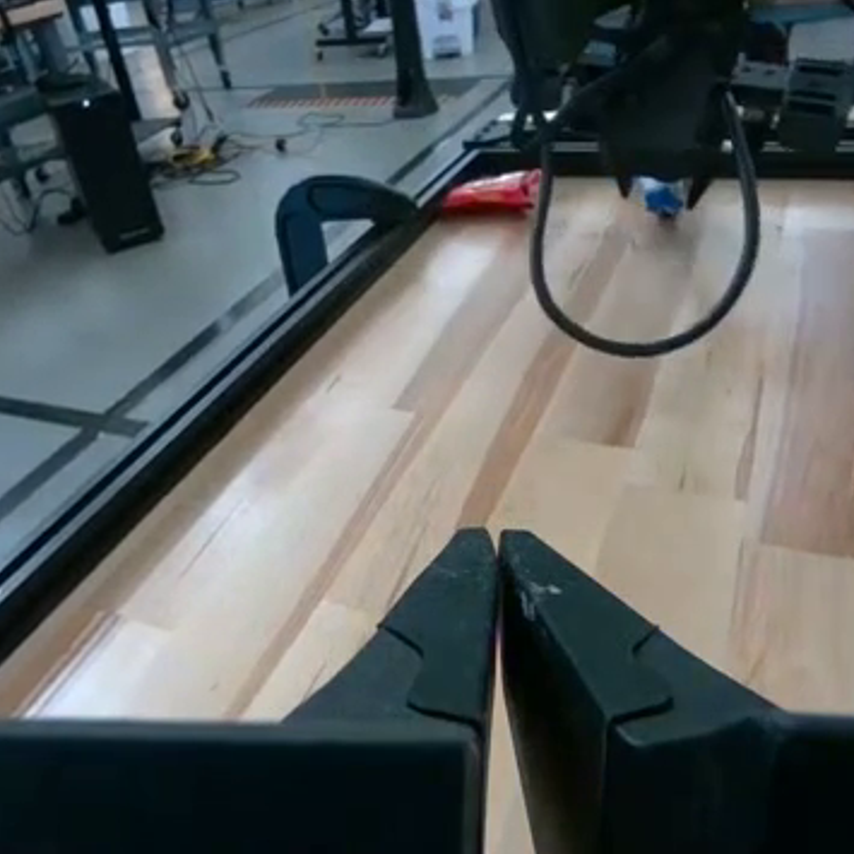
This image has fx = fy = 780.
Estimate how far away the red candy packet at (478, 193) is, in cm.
56.1
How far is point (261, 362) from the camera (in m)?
0.40
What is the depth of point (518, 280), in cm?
47.0
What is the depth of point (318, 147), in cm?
401.9
